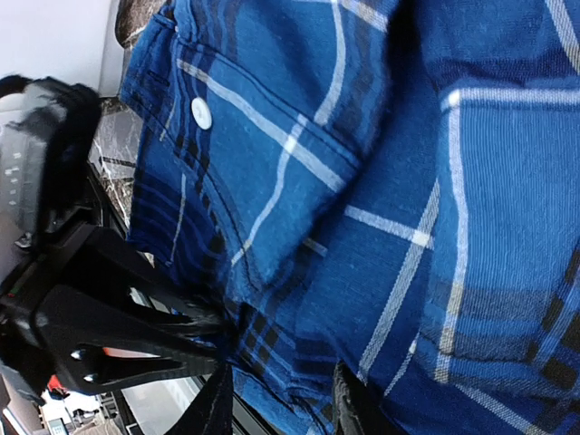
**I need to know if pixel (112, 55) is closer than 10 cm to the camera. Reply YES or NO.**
NO

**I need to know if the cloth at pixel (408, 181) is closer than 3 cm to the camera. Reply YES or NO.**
NO

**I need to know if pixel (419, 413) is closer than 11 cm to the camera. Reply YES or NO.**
YES

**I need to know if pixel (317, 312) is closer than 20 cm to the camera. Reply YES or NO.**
YES

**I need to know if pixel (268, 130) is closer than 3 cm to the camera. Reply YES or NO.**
NO

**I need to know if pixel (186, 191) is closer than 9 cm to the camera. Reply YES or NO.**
NO

